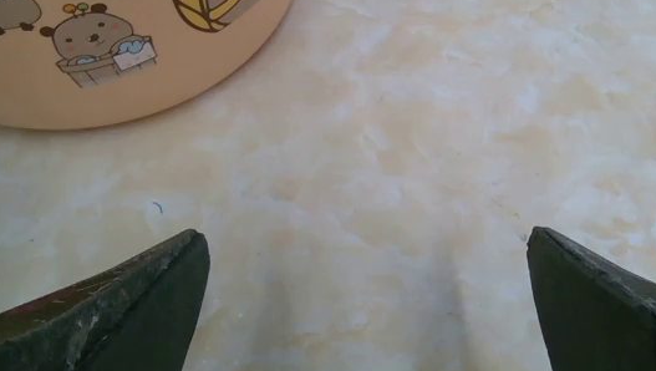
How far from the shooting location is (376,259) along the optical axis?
21.4 centimetres

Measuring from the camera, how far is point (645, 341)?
0.083m

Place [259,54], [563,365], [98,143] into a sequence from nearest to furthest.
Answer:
[563,365]
[98,143]
[259,54]

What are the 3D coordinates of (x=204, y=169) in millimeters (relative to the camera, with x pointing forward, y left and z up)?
(237, 52, 7)

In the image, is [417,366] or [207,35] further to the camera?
[207,35]

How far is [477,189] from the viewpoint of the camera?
22.7 centimetres

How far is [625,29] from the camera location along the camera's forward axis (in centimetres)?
27.1

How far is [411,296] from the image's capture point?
0.206m

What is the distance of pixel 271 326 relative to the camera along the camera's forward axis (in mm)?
203

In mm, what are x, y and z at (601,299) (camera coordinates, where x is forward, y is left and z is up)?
(99, -52, -22)

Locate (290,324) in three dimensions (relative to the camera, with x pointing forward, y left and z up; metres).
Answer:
(0.203, 0.013, -0.051)

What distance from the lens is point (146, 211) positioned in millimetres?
228

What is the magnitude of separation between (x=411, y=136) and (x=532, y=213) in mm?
63

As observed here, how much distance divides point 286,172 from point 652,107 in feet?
0.586

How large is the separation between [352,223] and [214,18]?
98mm

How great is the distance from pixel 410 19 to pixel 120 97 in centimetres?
14.7

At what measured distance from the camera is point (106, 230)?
22.4 centimetres

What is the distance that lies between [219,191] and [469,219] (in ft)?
0.345

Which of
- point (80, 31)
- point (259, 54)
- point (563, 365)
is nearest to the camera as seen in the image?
point (563, 365)

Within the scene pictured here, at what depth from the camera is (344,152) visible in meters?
0.239

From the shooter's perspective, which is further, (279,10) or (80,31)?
(279,10)

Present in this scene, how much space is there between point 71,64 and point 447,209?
0.152 m

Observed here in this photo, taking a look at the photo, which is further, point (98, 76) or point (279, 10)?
point (279, 10)
